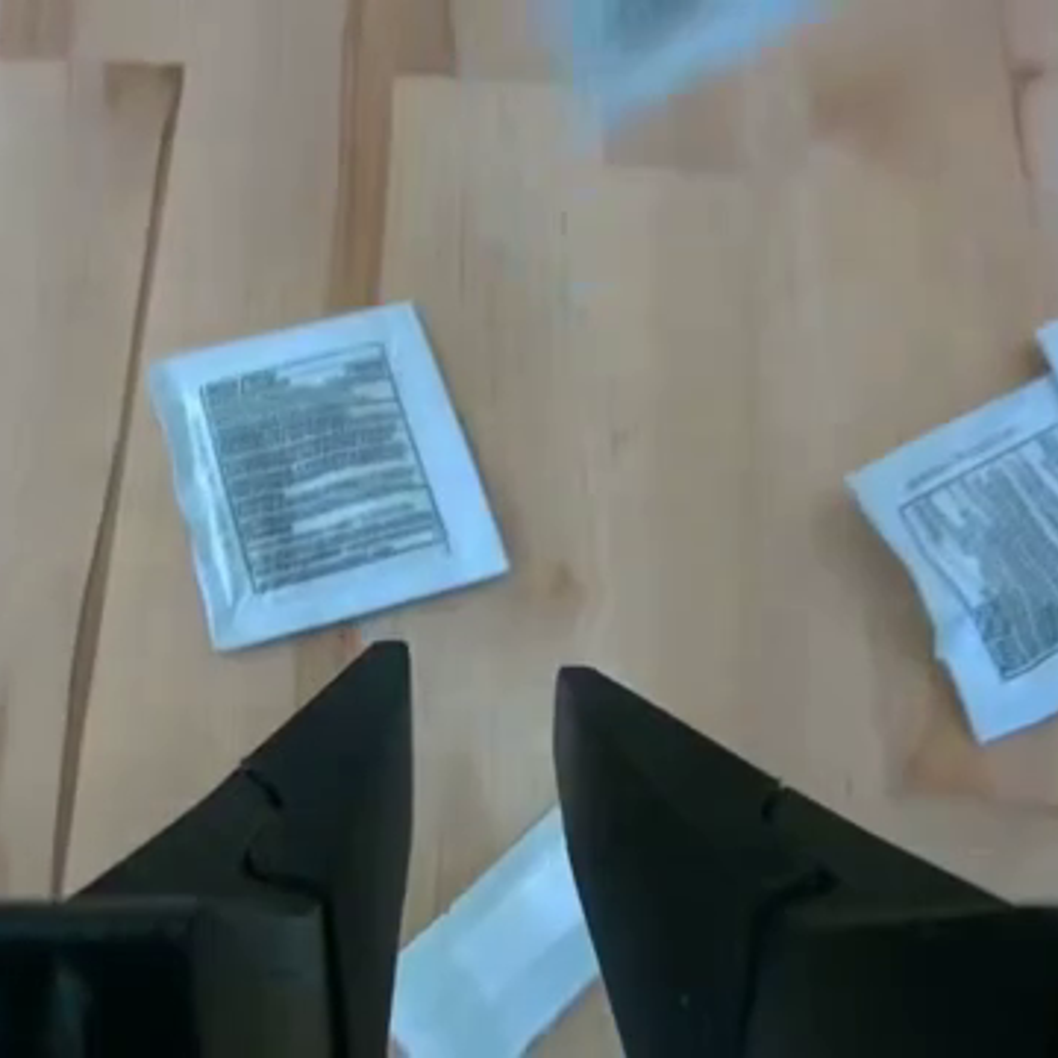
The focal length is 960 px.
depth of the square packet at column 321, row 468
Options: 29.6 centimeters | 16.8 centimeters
16.8 centimeters
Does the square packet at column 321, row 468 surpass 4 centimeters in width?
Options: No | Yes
Yes
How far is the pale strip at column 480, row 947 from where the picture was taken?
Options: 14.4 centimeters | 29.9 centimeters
14.4 centimeters
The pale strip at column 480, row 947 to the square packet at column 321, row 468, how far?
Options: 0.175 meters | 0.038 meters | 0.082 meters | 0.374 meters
0.082 meters
